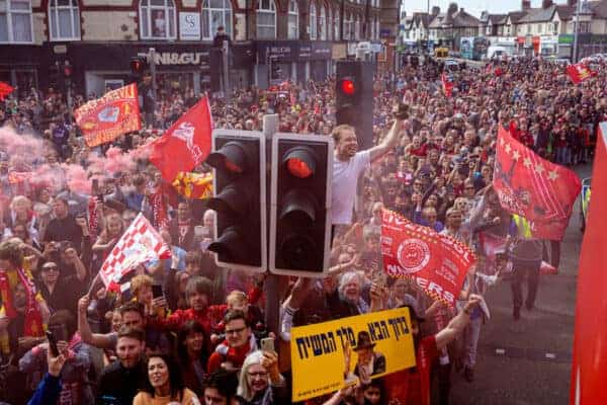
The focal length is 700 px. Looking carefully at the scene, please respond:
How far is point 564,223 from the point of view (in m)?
8.33

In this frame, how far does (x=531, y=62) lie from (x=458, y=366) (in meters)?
50.8

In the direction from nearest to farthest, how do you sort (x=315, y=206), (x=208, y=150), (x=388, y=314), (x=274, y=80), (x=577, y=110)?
(x=315, y=206) → (x=388, y=314) → (x=208, y=150) → (x=577, y=110) → (x=274, y=80)

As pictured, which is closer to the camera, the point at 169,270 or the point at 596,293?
the point at 596,293

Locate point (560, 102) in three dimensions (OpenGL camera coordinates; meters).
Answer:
(9.17, 3.55, -24.81)

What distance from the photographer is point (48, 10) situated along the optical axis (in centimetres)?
2909

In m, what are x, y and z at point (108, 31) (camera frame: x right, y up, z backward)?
(-8.24, 7.21, -29.48)

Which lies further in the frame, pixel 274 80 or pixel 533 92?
pixel 274 80

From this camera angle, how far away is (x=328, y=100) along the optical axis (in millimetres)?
27188

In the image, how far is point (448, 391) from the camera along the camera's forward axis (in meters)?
6.52

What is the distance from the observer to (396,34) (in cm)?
6875

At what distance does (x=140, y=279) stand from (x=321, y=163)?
2.43m

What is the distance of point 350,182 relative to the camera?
16.6 ft

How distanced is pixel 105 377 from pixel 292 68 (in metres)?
36.2

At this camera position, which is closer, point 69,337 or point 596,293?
point 596,293

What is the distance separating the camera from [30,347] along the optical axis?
588cm

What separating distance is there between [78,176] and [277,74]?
26.9m

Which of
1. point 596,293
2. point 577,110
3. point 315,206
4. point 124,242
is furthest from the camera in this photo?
point 577,110

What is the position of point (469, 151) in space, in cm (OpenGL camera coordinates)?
(332, 102, -1391)

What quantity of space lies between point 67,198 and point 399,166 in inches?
220

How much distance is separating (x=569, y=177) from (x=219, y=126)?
29.8 ft

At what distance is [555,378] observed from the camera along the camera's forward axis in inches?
284

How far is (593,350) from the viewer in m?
2.33
